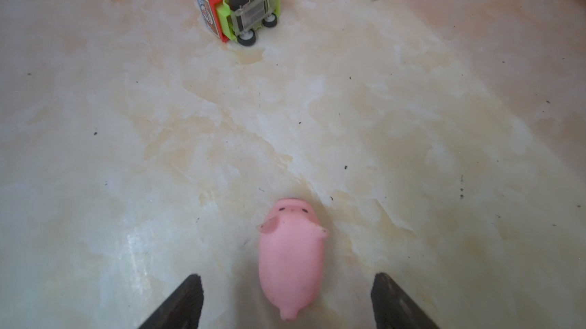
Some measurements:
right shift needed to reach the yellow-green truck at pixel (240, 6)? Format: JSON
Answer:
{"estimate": false}
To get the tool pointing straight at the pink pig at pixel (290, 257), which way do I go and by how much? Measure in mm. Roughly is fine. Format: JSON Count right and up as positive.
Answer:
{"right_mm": 2, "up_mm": 7}
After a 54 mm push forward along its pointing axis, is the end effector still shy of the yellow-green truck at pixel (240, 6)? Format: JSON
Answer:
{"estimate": true}
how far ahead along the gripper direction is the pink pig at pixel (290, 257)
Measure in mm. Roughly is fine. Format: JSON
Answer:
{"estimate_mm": 9}
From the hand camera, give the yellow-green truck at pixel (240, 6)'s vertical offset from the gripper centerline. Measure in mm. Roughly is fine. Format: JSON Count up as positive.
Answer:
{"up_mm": 103}
